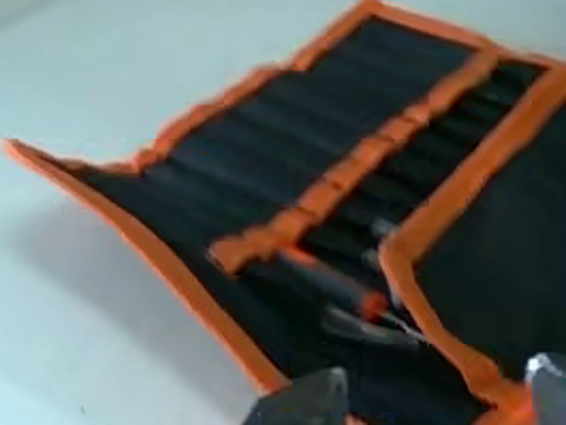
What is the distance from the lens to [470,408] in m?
0.193

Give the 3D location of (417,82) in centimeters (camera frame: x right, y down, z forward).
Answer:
(5.1, -4.8, 32.0)

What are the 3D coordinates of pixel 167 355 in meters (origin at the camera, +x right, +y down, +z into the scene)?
(-0.029, 0.036, 0.212)

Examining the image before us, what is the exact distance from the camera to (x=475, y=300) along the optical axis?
0.222 metres

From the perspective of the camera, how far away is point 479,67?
1.062ft

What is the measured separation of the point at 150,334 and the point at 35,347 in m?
0.030

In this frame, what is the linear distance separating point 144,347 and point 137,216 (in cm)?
4.3

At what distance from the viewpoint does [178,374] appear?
8.13 inches

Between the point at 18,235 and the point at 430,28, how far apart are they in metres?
0.186

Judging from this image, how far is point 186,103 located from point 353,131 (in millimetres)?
62

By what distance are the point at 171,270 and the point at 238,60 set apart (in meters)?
0.136

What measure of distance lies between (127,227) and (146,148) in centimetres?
6.9

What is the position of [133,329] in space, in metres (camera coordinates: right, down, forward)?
(-0.038, 0.031, 0.220)

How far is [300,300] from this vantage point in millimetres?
229

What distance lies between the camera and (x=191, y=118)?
30.8cm

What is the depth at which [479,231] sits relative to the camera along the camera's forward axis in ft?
0.802

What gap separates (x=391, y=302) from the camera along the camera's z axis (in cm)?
22.5

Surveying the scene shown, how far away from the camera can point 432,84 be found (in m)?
0.318
